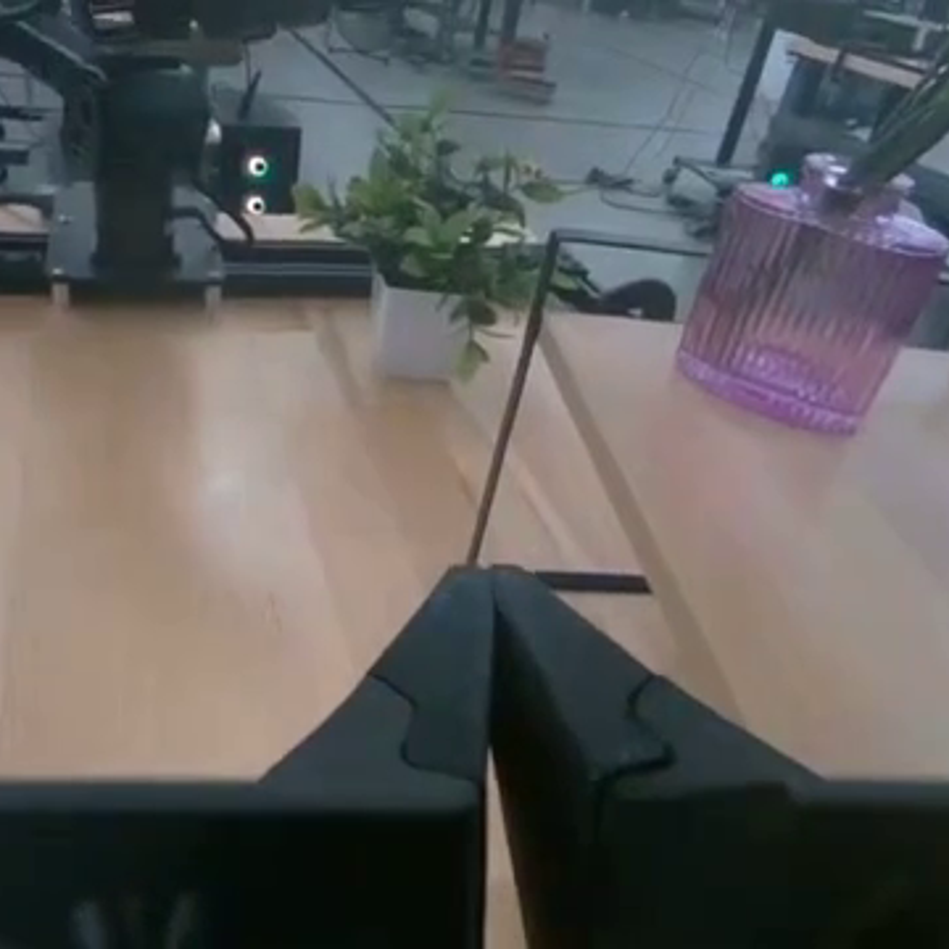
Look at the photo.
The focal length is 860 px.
From this photo, how wide is the purple vase?
(A) 13.4 centimetres
(B) 6.7 centimetres
(C) 3.4 centimetres
(D) 1.7 centimetres
-> B
Looking at this photo, what's the depth of the purple vase?
(A) 18.5 centimetres
(B) 41.8 centimetres
(C) 27.8 centimetres
-> C
